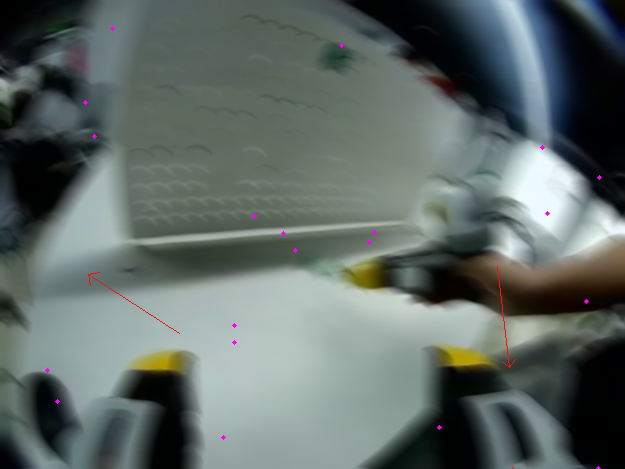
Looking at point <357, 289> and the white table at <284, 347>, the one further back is point <357, 289>.
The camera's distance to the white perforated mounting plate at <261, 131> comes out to 28.7 centimetres.
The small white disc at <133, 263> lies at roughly 25.9 centimetres from the camera.
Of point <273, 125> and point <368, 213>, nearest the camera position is point <273, 125>.
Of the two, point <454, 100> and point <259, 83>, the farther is point <454, 100>.
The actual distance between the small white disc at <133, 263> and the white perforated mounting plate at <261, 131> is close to 26.3 centimetres.
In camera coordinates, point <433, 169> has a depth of 54.8 centimetres.
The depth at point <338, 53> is 25.4 centimetres.
